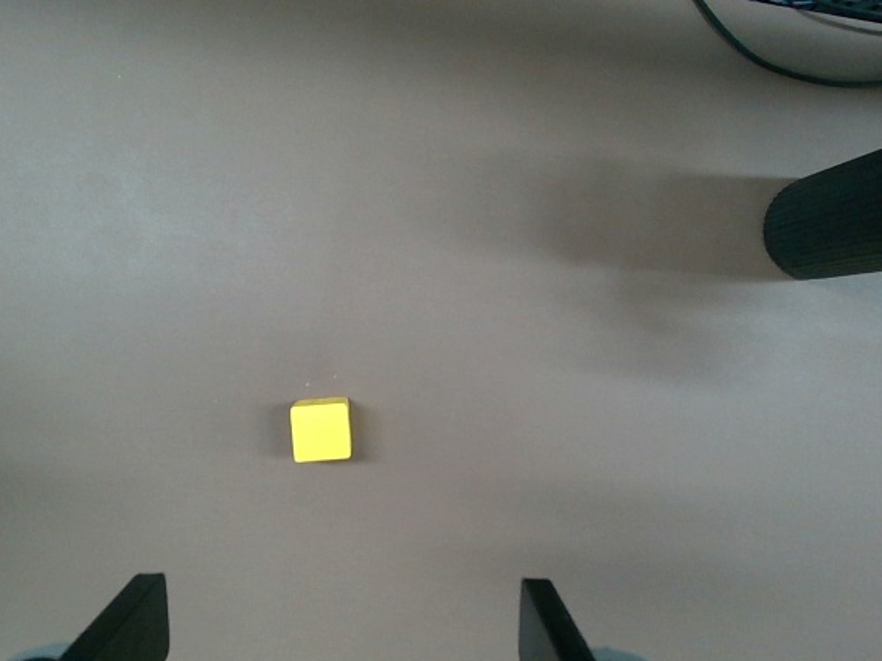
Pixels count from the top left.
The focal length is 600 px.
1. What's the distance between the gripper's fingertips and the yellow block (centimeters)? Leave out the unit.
36.6
